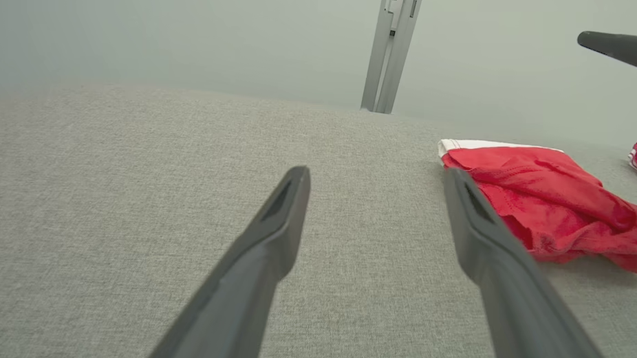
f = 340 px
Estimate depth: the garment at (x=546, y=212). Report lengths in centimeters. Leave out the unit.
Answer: 24.9
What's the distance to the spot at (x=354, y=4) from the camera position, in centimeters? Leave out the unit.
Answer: 67.2
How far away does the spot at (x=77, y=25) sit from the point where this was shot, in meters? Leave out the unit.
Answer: 0.711
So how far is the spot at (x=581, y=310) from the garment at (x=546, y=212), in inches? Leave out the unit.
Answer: 3.0
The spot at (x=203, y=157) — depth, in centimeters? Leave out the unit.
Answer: 32.6
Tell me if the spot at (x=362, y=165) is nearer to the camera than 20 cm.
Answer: No
